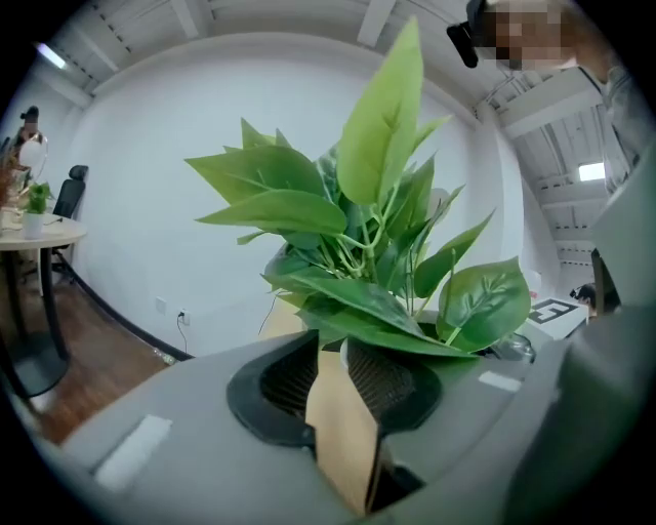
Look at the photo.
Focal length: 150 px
depth to the point at (197, 292)	677 millimetres
far object the point at (196, 271) vs the point at (457, 163)	The point at (457, 163)
direct distance the point at (203, 201)–the point at (457, 163)	1746 millimetres
Euclidean distance the point at (196, 271) to the point at (197, 292)	118 millimetres
